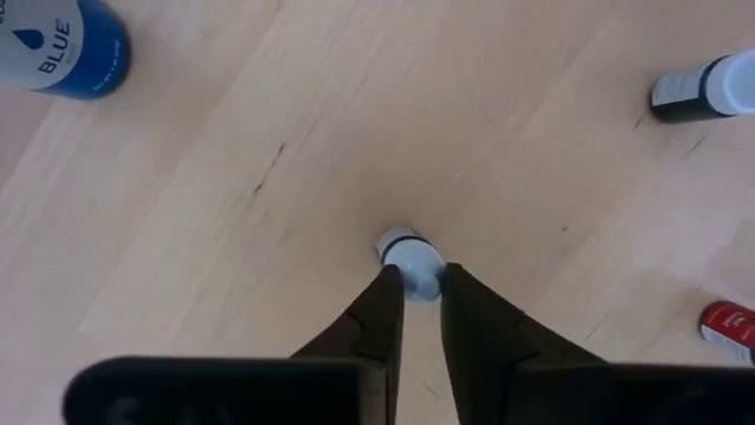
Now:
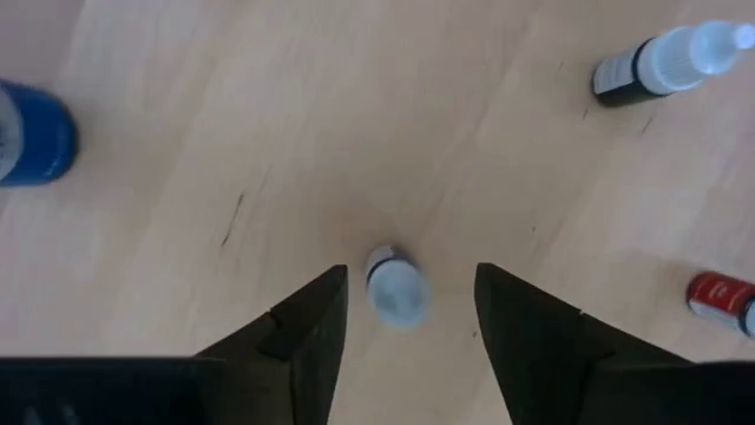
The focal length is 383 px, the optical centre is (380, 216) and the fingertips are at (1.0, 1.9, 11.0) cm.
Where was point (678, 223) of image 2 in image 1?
[706, 249]
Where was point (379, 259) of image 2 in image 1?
[399, 234]
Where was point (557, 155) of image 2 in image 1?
[601, 161]
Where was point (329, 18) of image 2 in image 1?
out of view
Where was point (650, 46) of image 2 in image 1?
[725, 63]
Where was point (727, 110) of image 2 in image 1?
out of view
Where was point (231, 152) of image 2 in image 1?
[280, 101]
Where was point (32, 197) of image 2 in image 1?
[76, 110]
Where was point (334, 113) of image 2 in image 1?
[387, 83]
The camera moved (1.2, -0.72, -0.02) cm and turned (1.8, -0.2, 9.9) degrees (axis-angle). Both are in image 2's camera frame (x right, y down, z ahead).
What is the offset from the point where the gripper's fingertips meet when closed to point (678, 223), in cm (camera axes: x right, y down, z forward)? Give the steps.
In image 1: (706, 249)
Lens distortion: small
With the camera's turn undone = (706, 249) rotated by (-1.8, 0.2, -9.9) degrees = (710, 204)
Shift in x = 710 - 678 = 32 px
Pixels from centre = 710 - 380 = 330 px
Depth = (focal length * move right - pixels from centre * move ahead) / shift = (383 * 1.2 - 330 * (-0.02)) / 32 = (459.6 - (-6.6)) / 32 = 466.2 / 32 = 14.6 cm
Right of the camera = (x - centre x) * depth / focal length = (678 - 380) * 14.6 / 383 = 11.4 cm
Down from the camera = (y - centre y) * depth / focal length = (223 - 216) * 14.6 / 383 = 0.3 cm
Offset = (right, down, depth) - fingertips = (11.4, 0.3, 14.6) - (1.0, 1.9, 11.0) = (10.4, -1.6, 3.6) cm
Would the fingertips close on that exact spot? no
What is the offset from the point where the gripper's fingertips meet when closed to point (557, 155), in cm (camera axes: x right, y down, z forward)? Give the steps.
In image 1: (601, 161)
Lens distortion: small
With the camera's turn undone = (601, 161) rotated by (-1.8, 0.2, -9.9) degrees = (590, 136)
Shift in x = 590 - 557 = 33 px
Pixels from centre = 590 - 380 = 210 px
Depth = (focal length * move right - pixels from centre * move ahead) / shift = (383 * 1.2 - 210 * (-0.02)) / 33 = (459.6 - (-4.2)) / 33 = 463.8 / 33 = 14.1 cm
Right of the camera = (x - centre x) * depth / focal length = (557 - 380) * 14.1 / 383 = 6.5 cm
Down from the camera = (y - centre y) * depth / focal length = (155 - 216) * 14.1 / 383 = -2.2 cm
Offset = (right, down, depth) - fingertips = (6.5, -2.2, 14.1) - (1.0, 1.9, 11.0) = (5.5, -4.1, 3.1) cm
Would the fingertips close on that exact spot? no
